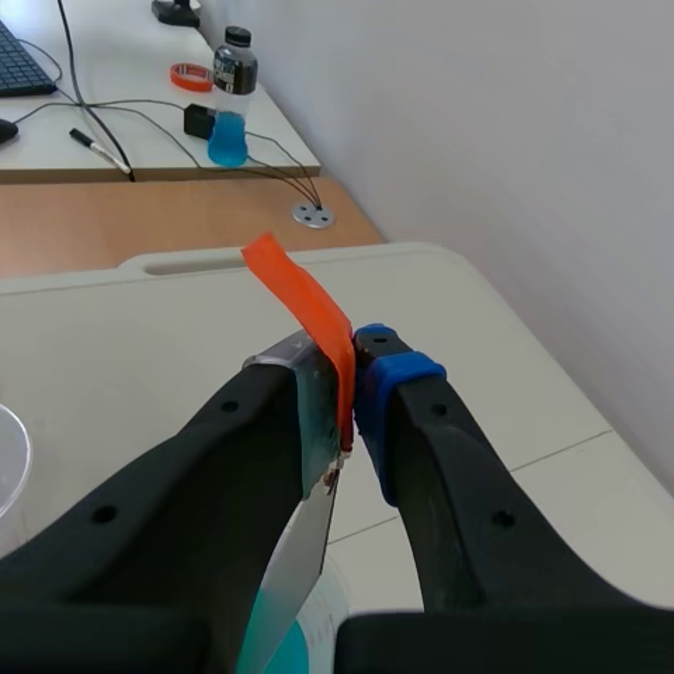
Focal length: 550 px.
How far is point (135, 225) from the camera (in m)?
0.80
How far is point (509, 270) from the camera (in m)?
0.74
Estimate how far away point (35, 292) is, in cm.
39.3
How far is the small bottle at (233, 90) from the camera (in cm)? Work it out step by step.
Real span ≈ 22.4 cm
Edge pixels: (228, 166), (238, 27)
Span in pixels = √((238 - 228)² + (166 - 27)²) = 139 px
Distance from the camera = focal length · real span / span in pixels = 550 · 22.4 / 139 = 88.6 cm
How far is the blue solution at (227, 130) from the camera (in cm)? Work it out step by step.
Real span ≈ 9.1 cm
Edge pixels: (227, 111), (227, 166)
Span in pixels = 166 - 111 = 55 px
Distance from the camera = focal length · real span / span in pixels = 550 · 9.1 / 55 = 91.0 cm
